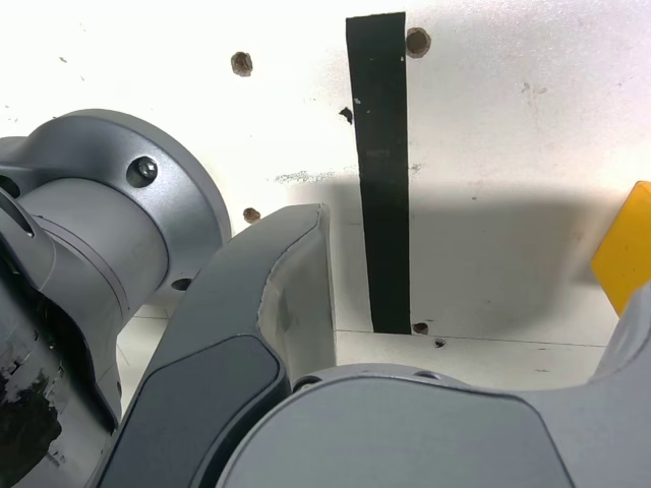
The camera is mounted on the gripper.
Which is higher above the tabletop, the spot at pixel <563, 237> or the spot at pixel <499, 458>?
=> the spot at pixel <499, 458>
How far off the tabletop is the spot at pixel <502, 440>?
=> approximately 12.2 cm
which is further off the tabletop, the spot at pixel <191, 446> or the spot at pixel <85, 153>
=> the spot at pixel <191, 446>
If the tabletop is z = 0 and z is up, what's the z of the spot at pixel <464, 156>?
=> approximately 0.0 cm
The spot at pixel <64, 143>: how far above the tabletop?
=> approximately 1.9 cm
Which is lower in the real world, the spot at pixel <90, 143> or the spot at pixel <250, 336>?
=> the spot at pixel <90, 143>
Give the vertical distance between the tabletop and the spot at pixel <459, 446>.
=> approximately 12.4 cm
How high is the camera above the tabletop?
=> approximately 15.3 cm
